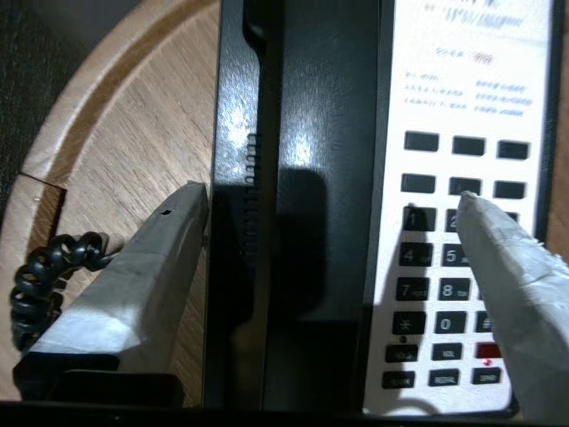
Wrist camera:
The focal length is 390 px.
Question: From where this photo was taken, how far away is the spot at pixel (448, 242)?
Answer: 16.5 centimeters.

Question: From where this photo was taken, how far away is the spot at pixel (133, 60)?
Answer: 19.0 centimeters.

Question: From where this photo was taken, how far away is the phone handset at (320, 177)?
Answer: 12.0 centimeters.

Question: From where this photo was taken, how far away is the spot at pixel (435, 342)?
Answer: 16.9 centimeters.

Question: From where this photo was taken, how far away is the spot at pixel (302, 33)?
Answer: 11.8 centimeters.

Question: From where this photo was taken, how far away is the spot at pixel (297, 128)?
Answer: 11.8 centimeters.

Question: Looking at this photo, what's the depth of the spot at pixel (352, 120)?
Answer: 12.0 centimeters.

